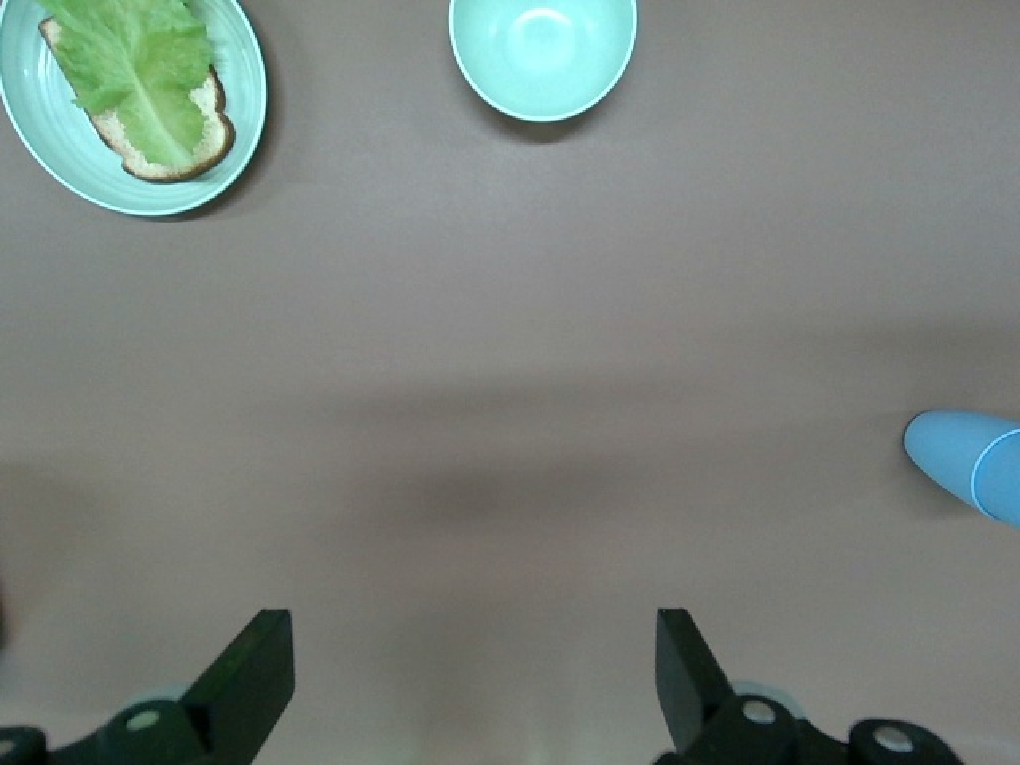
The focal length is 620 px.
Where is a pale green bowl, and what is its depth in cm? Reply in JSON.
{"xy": [544, 59], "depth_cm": 48.3}
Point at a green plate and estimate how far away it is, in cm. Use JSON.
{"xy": [54, 128], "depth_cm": 48.1}
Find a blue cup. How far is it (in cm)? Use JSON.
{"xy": [968, 450], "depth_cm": 48.3}
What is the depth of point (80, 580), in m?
0.580
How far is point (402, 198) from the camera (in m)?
0.510
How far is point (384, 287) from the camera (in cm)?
52.7
